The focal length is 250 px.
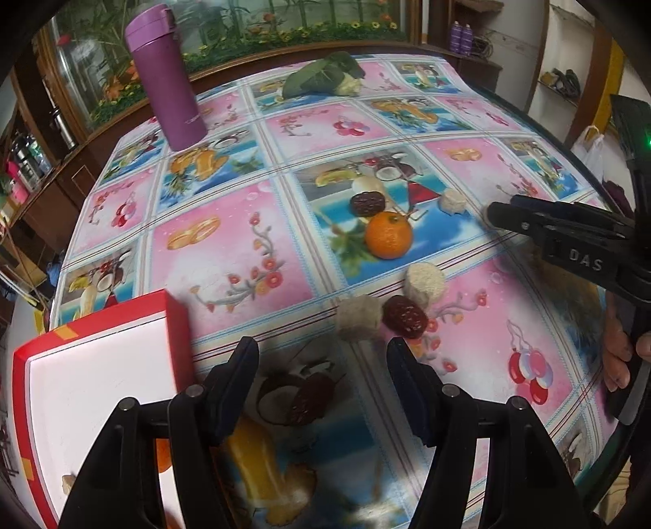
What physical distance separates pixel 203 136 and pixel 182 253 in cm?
21.7

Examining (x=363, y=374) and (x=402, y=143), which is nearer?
(x=363, y=374)

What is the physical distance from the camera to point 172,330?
0.396 feet

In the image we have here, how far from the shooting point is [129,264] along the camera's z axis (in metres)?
0.18

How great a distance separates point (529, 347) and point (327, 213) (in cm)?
18.0

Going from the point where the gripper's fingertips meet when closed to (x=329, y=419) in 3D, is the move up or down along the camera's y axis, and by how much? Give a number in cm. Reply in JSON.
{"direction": "down", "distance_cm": 4.1}

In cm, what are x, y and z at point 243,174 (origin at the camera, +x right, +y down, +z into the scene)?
(-7.9, -10.0, 22.7)

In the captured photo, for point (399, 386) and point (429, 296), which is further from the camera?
point (429, 296)

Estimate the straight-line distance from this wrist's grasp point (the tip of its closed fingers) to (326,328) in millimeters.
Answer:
15

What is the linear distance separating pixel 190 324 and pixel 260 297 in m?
0.05

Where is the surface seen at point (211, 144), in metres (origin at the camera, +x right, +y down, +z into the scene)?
(-0.146, -0.172, 0.275)

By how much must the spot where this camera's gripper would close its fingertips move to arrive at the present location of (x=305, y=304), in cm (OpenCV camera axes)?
(-1.0, -1.7, 2.3)

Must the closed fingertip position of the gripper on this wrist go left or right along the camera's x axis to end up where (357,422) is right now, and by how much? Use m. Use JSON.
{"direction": "right", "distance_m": 0.019}

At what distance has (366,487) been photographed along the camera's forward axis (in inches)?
3.74

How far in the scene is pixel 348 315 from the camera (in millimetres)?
126

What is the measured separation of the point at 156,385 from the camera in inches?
4.88

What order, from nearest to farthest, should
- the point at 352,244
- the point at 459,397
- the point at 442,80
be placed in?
the point at 459,397 < the point at 352,244 < the point at 442,80

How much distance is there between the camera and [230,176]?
8.93 inches

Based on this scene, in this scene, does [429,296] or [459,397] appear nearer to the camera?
[459,397]

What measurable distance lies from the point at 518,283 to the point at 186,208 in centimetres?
29.3

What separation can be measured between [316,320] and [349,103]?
322 millimetres

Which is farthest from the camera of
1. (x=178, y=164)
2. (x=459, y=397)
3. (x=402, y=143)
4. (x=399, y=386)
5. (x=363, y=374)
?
(x=178, y=164)

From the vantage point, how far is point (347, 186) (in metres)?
0.20

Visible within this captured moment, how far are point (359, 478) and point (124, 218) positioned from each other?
0.33 metres

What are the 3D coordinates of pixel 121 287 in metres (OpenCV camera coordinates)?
(-0.182, 0.011, 0.173)

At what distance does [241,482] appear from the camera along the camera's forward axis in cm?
9.9

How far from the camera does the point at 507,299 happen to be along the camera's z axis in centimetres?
14.1
